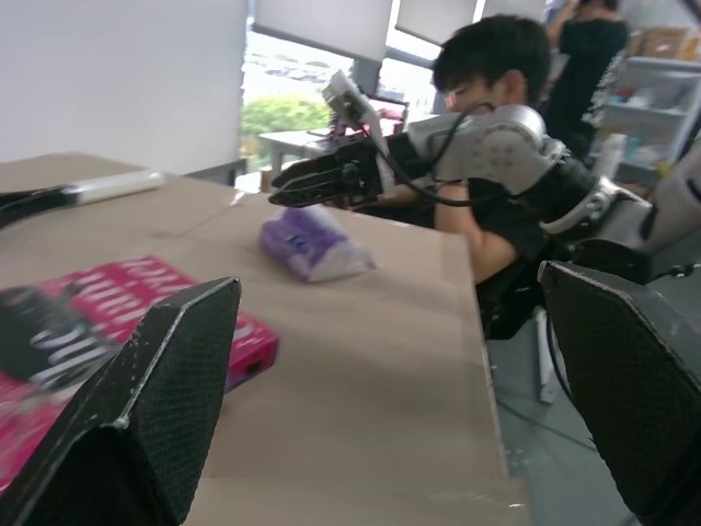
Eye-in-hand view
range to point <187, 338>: 72 mm
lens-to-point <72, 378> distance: 232 mm
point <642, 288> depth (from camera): 73 mm
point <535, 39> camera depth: 807 mm
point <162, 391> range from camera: 64 mm
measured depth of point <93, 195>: 613 mm
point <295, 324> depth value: 391 mm
